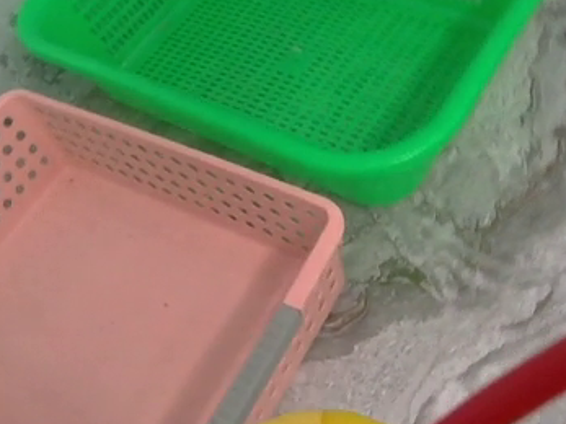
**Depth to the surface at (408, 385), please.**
Estimated at 37.3 centimetres.

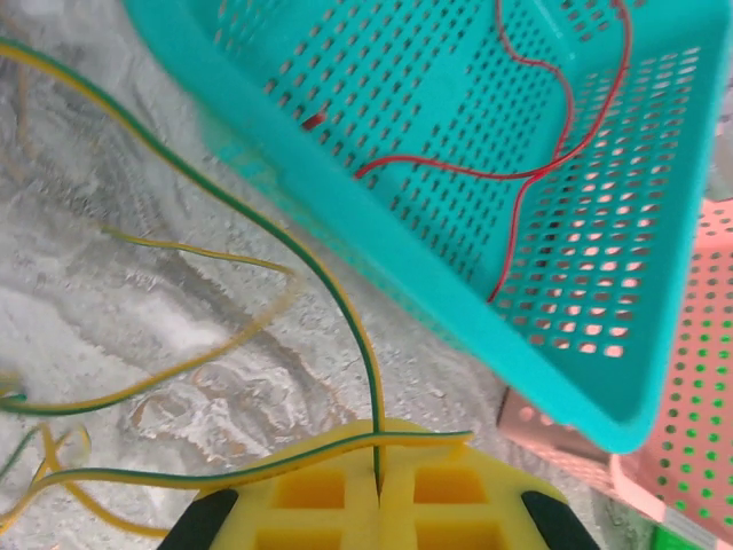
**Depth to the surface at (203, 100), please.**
Estimated at 10.1 centimetres.

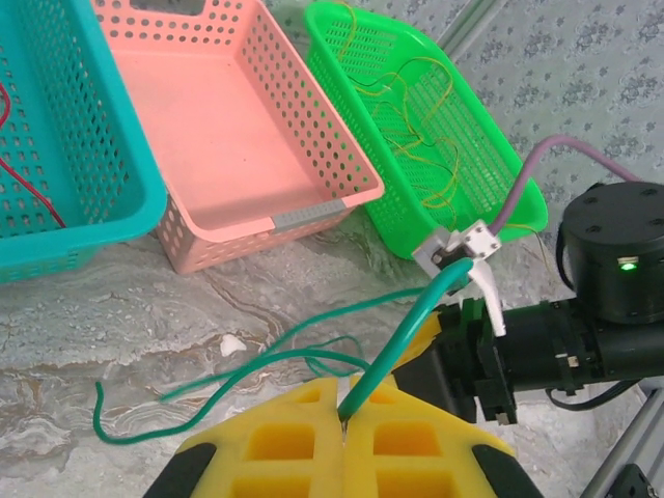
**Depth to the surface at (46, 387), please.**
Estimated at 26.3 centimetres.

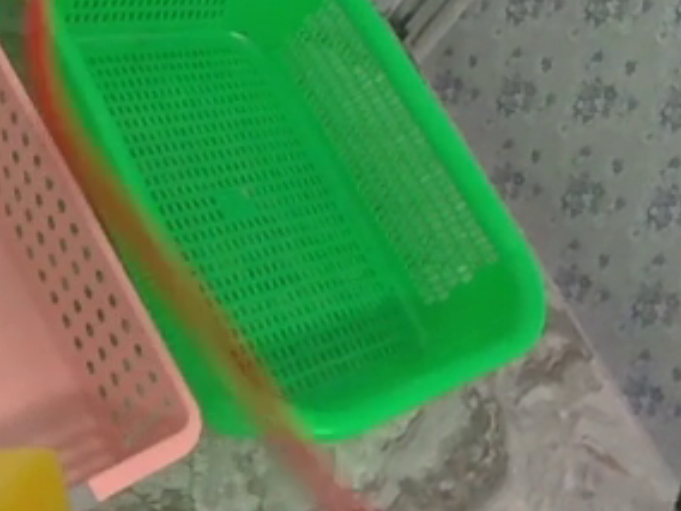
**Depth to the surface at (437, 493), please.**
Estimated at 62.6 centimetres.

